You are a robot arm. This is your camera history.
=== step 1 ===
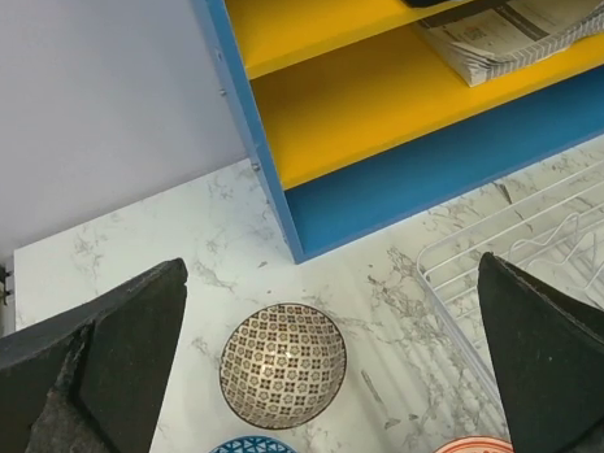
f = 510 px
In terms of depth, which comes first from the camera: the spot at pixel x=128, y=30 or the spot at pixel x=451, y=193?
The spot at pixel x=128, y=30
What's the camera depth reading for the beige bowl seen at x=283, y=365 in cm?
51.6 cm
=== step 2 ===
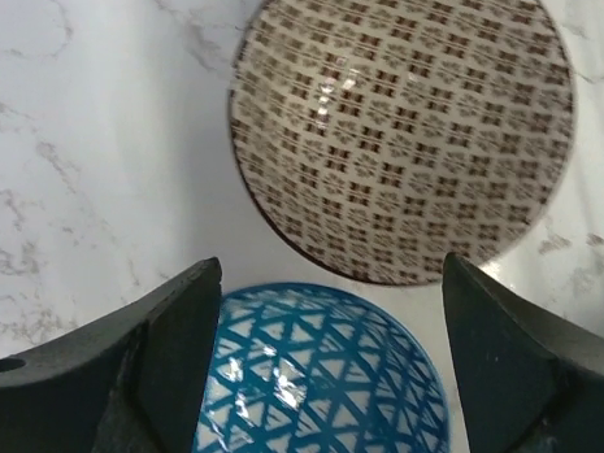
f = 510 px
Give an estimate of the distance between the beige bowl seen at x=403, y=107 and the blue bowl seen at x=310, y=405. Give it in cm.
13.6 cm
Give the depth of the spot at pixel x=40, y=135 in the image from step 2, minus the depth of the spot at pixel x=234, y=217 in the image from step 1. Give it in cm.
-42.8 cm
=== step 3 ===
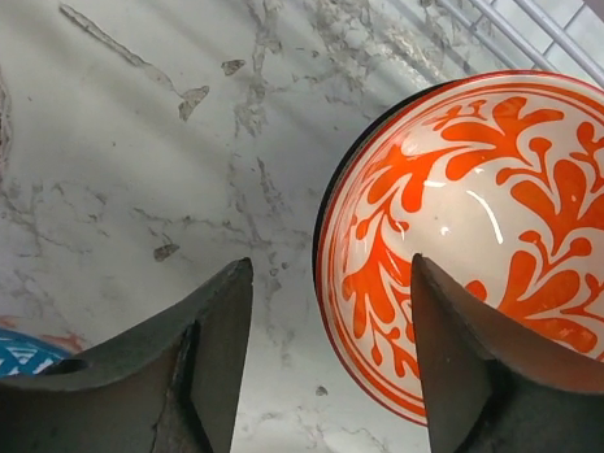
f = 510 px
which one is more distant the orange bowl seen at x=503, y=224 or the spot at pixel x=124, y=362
The orange bowl seen at x=503, y=224
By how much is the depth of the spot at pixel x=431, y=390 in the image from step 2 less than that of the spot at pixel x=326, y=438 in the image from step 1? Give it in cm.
29.9 cm
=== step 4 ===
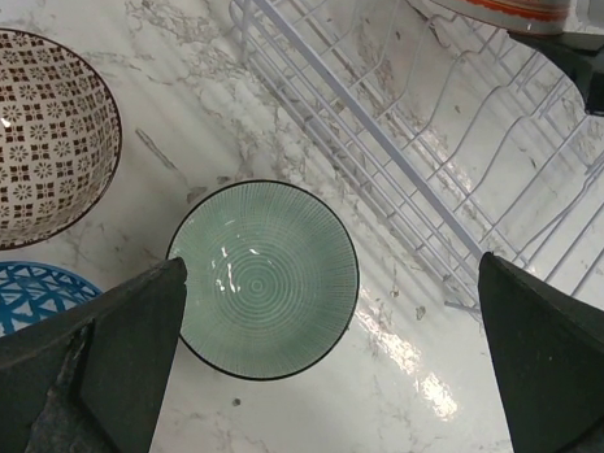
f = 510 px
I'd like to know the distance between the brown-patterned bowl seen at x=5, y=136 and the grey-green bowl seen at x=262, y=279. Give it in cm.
17.5 cm
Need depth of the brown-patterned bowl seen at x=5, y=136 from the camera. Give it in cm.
30.9 cm
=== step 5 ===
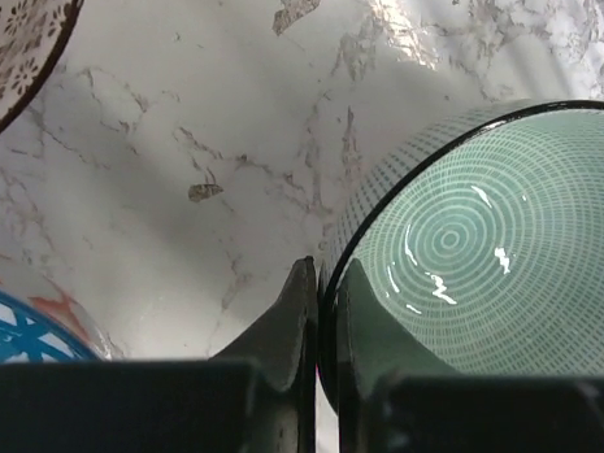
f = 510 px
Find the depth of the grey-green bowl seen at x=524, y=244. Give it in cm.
16.2 cm
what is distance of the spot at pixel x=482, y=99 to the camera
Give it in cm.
17.0 cm
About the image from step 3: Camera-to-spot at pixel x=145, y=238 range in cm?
21.1 cm
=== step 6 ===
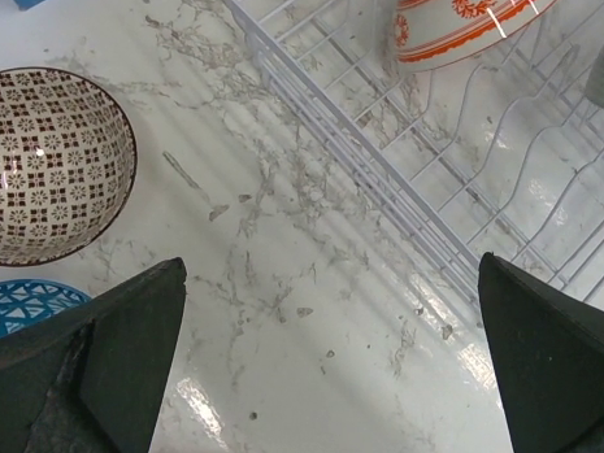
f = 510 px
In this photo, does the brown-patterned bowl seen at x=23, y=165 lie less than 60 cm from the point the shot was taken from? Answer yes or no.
Yes
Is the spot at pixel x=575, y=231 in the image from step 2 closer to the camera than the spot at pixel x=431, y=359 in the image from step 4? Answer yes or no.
Yes
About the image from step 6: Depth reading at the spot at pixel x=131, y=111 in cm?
36.6 cm
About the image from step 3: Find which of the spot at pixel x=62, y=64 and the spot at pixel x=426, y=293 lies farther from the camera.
The spot at pixel x=62, y=64
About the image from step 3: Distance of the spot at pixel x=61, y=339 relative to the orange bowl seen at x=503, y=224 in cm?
18.2 cm
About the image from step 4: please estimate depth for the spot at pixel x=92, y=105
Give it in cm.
29.4 cm
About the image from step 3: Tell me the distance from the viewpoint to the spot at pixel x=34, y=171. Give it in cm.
20.0 cm
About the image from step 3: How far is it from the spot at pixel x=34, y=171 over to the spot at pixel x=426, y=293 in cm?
16.0 cm
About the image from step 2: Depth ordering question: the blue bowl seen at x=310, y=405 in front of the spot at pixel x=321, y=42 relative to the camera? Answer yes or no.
No
